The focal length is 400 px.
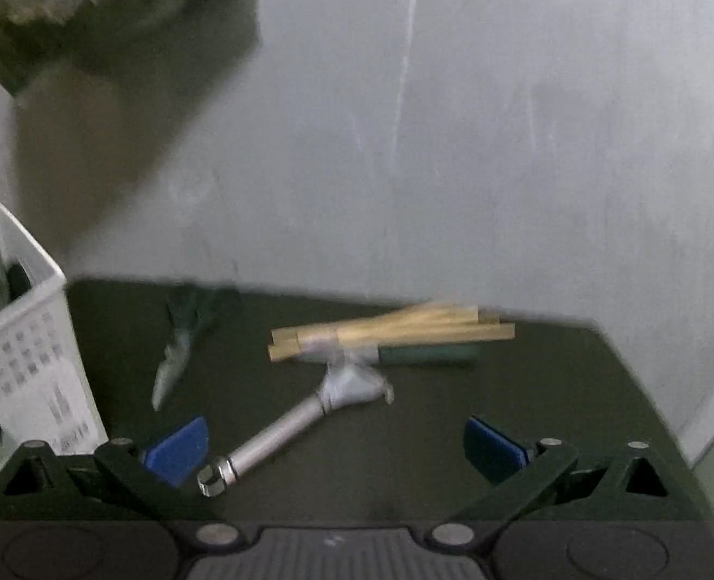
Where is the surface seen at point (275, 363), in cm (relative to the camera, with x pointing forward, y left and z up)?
(34.1, 7.1, -6.4)

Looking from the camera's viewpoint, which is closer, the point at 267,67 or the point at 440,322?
the point at 267,67

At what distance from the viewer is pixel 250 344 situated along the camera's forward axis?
0.361 metres

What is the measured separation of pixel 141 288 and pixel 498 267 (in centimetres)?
42.3

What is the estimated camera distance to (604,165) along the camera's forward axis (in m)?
0.405

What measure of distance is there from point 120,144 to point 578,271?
584mm

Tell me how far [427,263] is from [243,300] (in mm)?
215

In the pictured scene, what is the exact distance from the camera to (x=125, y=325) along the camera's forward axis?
1.155ft

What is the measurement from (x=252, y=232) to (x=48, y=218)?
0.292m

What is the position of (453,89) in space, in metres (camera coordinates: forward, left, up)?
(0.369, -0.101, 0.207)

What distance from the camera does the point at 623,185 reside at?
0.416m

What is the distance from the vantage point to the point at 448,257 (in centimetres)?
46.5

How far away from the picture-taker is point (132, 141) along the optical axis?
379 mm

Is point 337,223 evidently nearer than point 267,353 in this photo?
No

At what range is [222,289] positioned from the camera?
0.434m

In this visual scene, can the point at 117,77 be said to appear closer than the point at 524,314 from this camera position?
Yes

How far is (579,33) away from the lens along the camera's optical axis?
32.7 centimetres

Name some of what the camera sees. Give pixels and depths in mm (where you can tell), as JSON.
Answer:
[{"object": "green-handled utensil", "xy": [428, 354], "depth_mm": 385}, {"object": "basket", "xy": [5, 366]}, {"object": "metal peeler", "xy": [288, 432], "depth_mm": 272}, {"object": "black table", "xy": [547, 404], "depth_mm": 343}]
